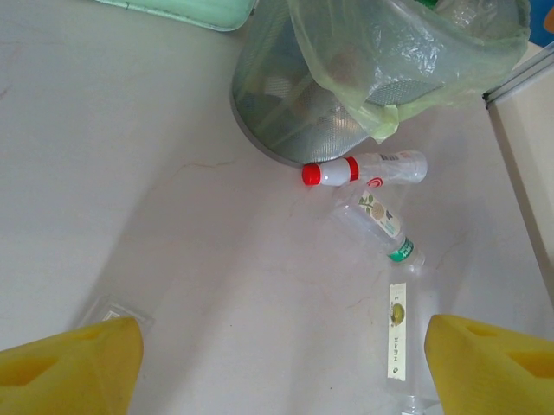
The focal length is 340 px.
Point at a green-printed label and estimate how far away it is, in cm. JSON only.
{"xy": [399, 255], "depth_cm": 49.3}
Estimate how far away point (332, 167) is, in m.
0.495
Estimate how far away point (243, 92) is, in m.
0.453
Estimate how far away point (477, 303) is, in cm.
57.4
